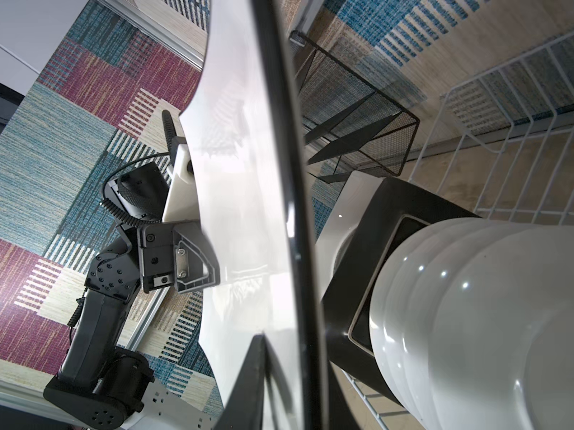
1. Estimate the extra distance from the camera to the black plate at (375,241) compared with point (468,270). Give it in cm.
7.8 cm.
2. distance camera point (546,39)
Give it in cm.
30.1 cm.
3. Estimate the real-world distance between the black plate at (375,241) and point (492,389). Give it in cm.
13.4 cm.
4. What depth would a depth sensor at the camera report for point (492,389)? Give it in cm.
15.9 cm.
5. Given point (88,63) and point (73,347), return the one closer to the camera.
Point (73,347).
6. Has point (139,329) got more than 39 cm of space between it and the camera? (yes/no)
Yes.
